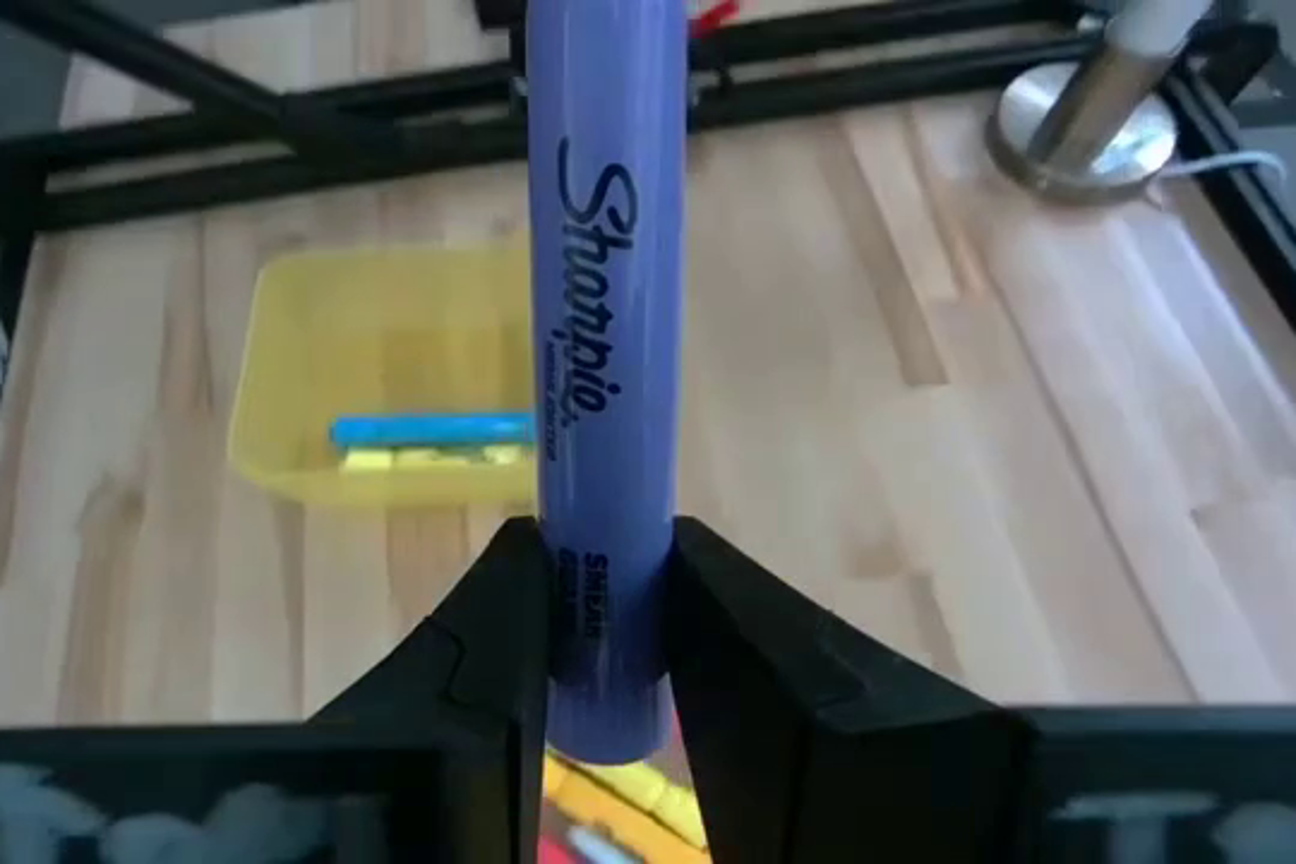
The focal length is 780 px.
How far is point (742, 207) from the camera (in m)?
0.477
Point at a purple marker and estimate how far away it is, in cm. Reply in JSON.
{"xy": [603, 44], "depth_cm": 7.7}
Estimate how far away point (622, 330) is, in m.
0.085
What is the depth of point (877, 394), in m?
0.415
